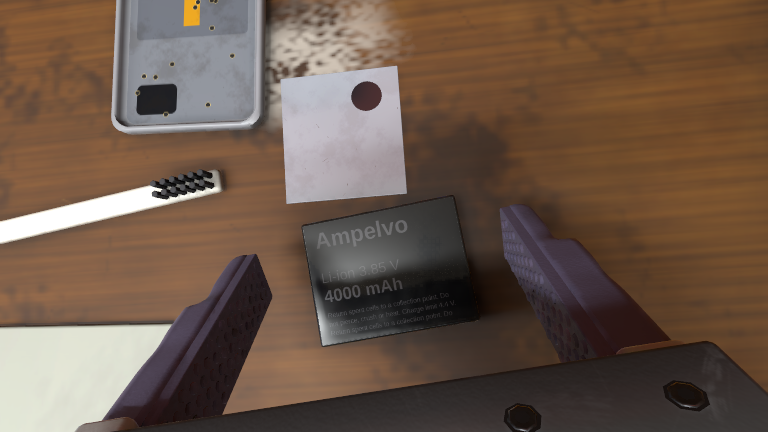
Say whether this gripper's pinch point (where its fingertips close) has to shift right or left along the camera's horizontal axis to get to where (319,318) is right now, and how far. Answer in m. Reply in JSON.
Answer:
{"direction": "left", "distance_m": 0.027}

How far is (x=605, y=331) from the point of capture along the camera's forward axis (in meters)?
0.081

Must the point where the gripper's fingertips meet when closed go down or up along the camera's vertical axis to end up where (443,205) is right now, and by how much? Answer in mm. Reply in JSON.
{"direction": "up", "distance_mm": 19}

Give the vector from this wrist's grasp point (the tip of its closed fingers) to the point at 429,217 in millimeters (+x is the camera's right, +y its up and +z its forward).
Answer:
(21, 13, 27)

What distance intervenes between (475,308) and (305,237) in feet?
0.263

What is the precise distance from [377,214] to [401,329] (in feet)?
0.166

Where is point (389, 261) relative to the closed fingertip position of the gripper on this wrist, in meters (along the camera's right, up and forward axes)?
(0.004, -0.006, 0.027)

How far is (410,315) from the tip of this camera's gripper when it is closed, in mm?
40

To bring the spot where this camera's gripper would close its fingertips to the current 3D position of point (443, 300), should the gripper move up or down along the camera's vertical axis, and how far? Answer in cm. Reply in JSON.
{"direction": "down", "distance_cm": 2.2}

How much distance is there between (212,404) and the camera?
106mm

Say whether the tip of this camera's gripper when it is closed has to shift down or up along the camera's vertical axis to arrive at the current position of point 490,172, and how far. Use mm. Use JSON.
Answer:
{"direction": "up", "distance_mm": 33}

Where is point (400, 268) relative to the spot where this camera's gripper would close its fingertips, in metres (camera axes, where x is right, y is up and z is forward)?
(0.008, -0.009, 0.026)

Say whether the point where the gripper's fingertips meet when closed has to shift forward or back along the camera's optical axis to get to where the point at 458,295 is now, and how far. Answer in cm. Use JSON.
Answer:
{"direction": "forward", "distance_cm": 2.3}

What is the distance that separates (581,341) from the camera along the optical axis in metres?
0.083

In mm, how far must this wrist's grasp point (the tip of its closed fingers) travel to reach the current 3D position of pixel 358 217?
34

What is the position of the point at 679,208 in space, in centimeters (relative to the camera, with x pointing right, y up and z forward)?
(12.4, 0.3, 17.3)

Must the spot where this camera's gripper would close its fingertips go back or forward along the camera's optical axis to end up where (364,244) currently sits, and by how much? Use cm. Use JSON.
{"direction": "forward", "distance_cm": 2.9}

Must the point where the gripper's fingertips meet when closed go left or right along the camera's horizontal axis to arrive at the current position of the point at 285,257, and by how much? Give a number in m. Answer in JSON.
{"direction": "left", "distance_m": 0.044}

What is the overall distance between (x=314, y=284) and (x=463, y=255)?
66mm

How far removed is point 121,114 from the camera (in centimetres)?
19.8
